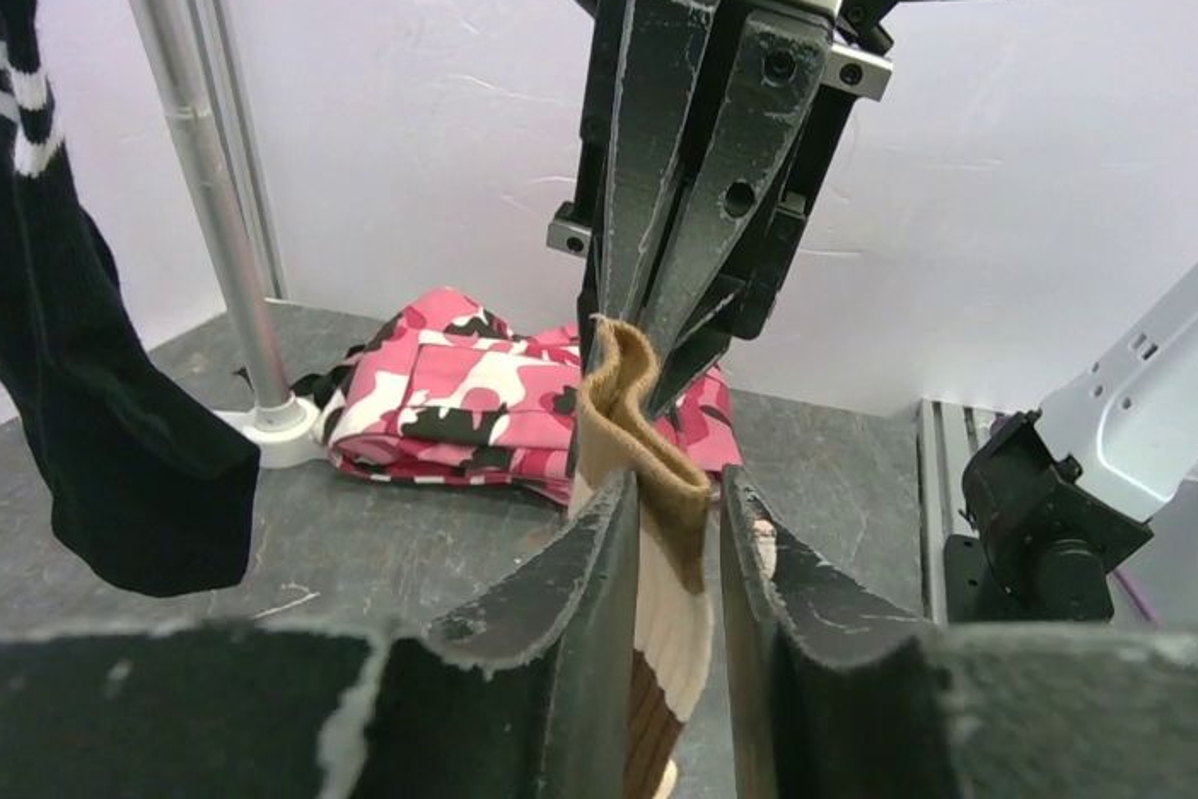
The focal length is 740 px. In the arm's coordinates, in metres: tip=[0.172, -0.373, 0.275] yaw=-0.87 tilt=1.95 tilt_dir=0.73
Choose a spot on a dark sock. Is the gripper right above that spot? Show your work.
Dark sock: pixel (101, 427)
Where the gripper would land: below the image
Gap right in the image ≈ -0.212 m
Gap up in the image ≈ 0.110 m
Image right, in the arm's axes = (cos(yaw), sin(yaw)) = (cos(-0.87), sin(-0.87)) = (0.645, -0.764)
Image up, in the arm's axes = (-sin(yaw), cos(yaw)) = (0.764, 0.645)
Move = gap right × image right + gap up × image up = -0.212 × (0.645, -0.764) + 0.110 × (0.764, 0.645) = (-0.053, 0.233) m
Target = tip + move = (0.172, -0.373) + (-0.053, 0.233) = (0.119, -0.140) m
Length of the move = √((-0.053)² + 0.233²) = 0.239 m
Lined up (within 0.02 m)? 0.239 ≥ 0.02, so no
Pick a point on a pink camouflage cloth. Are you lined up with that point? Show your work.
Pink camouflage cloth: pixel (449, 398)
Where the gripper would land: below the image
Gap right in the image ≈ -0.162 m
Gap up in the image ≈ 0.352 m
Image right, in the arm's axes = (cos(yaw), sin(yaw)) = (cos(-0.87), sin(-0.87)) = (0.645, -0.764)
Image up, in the arm's axes = (-sin(yaw), cos(yaw)) = (0.764, 0.645)
Move = gap right × image right + gap up × image up = -0.162 × (0.645, -0.764) + 0.352 × (0.764, 0.645) = (0.164, 0.351) m
Target = tip + move = (0.172, -0.373) + (0.164, 0.351) = (0.336, -0.022) m
Length of the move = √(0.164² + 0.351²) = 0.387 m
Lined up (within 0.02 m)? 0.387 ≥ 0.02, so no
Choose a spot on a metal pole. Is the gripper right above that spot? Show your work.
Metal pole: pixel (202, 176)
Where the gripper would land: below the image
Gap right in the image ≈ -0.287 m
Gap up in the image ≈ 0.325 m
Image right, in the arm's axes = (cos(yaw), sin(yaw)) = (cos(-0.87), sin(-0.87)) = (0.645, -0.764)
Image up, in the arm's axes = (-sin(yaw), cos(yaw)) = (0.764, 0.645)
Move = gap right × image right + gap up × image up = -0.287 × (0.645, -0.764) + 0.325 × (0.764, 0.645) = (0.063, 0.429) m
Target = tip + move = (0.172, -0.373) + (0.063, 0.429) = (0.235, 0.056) m
Length of the move = √(0.063² + 0.429²) = 0.434 m
Lined up (within 0.02 m)? 0.434 ≥ 0.02, so no
